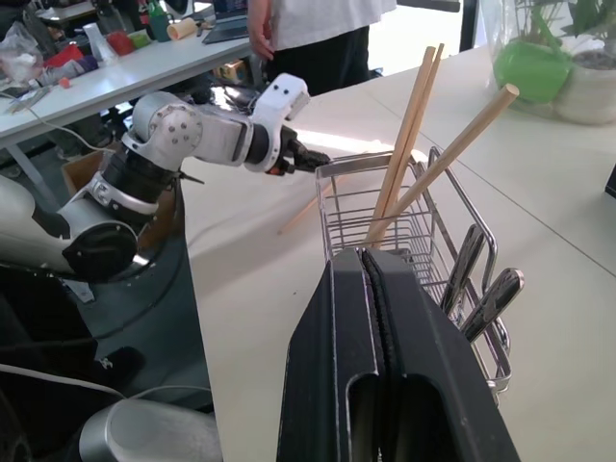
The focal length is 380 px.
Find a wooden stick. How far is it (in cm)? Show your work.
Position in the image: (422, 76)
Edge pixels: (377, 219), (431, 47)
Apparent size = √((431 - 377)² + (219 - 47)²) = 180 px
Actual size ≈ 14.3 cm
Distance = focal length × actual size / apparent size = 380 × 14.3 / 180 = 30.2 cm
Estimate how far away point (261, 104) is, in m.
0.441
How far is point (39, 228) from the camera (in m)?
0.322
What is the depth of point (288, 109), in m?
0.444
